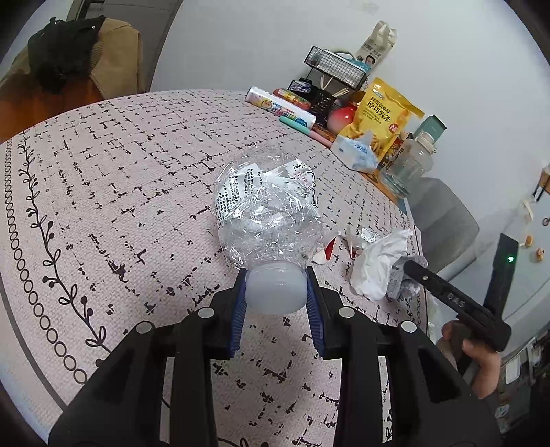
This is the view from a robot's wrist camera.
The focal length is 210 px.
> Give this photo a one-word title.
Clutter
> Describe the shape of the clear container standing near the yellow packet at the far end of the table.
It is a rounded, roughly cylindrical jar.
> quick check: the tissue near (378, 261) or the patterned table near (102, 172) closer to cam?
The patterned table
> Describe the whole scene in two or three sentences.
A black gripper reaches over a pale, speckled tabletop decorated with dark vine-like patterns. Crumpled clear plastic and white scraps lie near the middle and right, while a yellow packet, a clear jar, a dark basket and other items crowd the far end. A hand holding a black device comes in from the right, and a chair with dark cloth on it is at the upper left.
